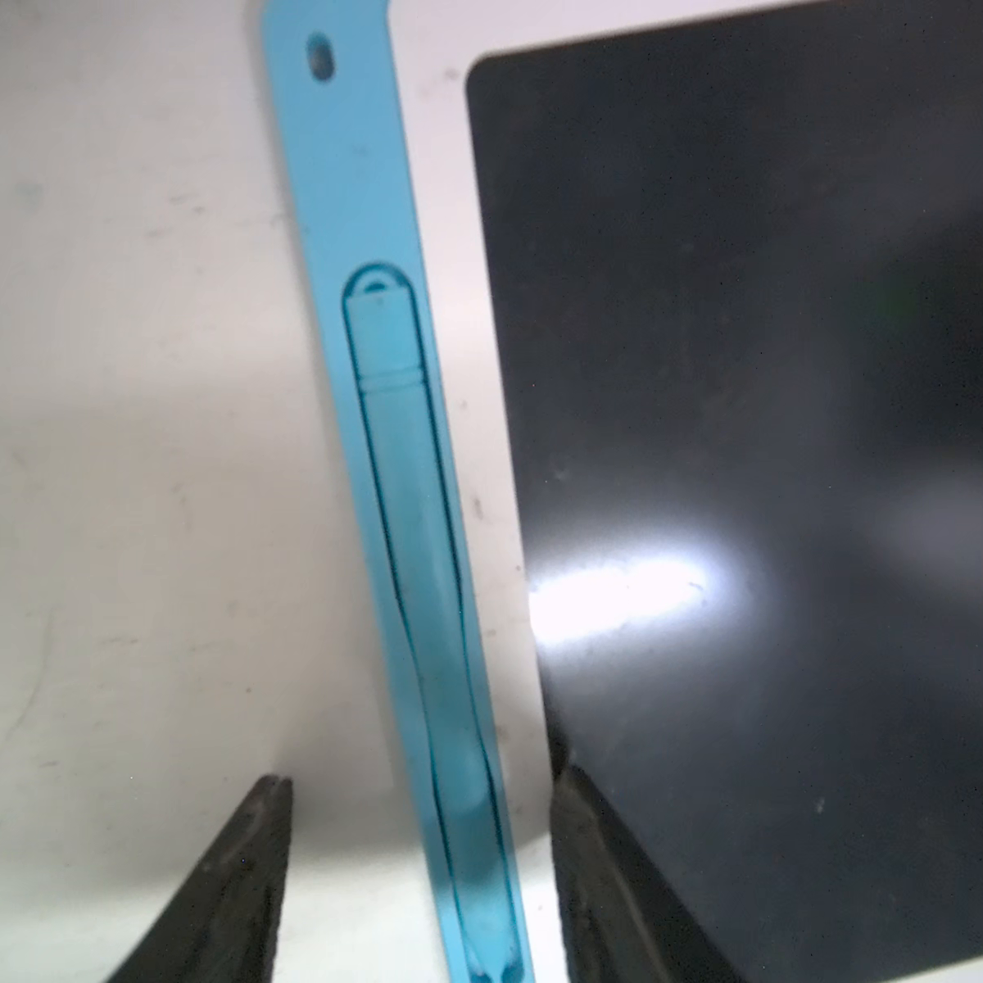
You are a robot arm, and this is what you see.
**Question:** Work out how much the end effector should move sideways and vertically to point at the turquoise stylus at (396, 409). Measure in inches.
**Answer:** 0.1 in to the left; 2.4 in up

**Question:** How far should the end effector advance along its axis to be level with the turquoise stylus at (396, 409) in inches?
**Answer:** 0.5 in

